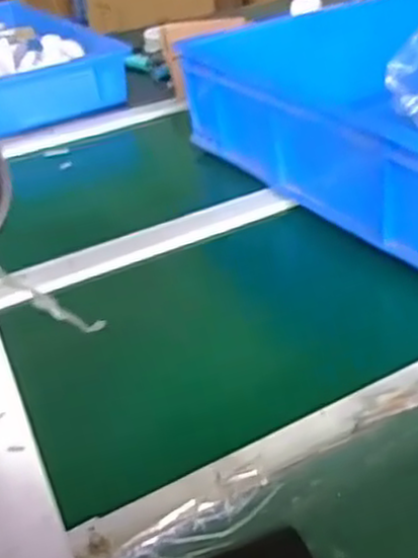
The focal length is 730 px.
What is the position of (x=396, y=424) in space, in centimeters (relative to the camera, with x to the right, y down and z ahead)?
(13.1, 10.1, 49.5)

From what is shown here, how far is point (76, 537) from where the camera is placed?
1.441 ft

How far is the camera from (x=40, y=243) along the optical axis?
0.986m

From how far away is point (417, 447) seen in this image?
0.479 meters

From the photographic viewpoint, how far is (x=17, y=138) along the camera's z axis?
3.510 ft

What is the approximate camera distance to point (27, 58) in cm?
110.8

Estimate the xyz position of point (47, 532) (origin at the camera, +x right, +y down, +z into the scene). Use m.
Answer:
(-0.088, 0.136, 0.387)

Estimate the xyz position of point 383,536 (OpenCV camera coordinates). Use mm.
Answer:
(106, 156, 421)

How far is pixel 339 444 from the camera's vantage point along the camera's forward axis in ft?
1.591

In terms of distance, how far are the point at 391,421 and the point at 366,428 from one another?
0.019 m

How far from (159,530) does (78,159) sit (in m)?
0.671

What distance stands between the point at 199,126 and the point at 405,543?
0.651m

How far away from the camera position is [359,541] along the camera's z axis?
41.8 cm

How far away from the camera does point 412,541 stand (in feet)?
1.375

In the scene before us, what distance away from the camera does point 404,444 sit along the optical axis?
0.482 metres
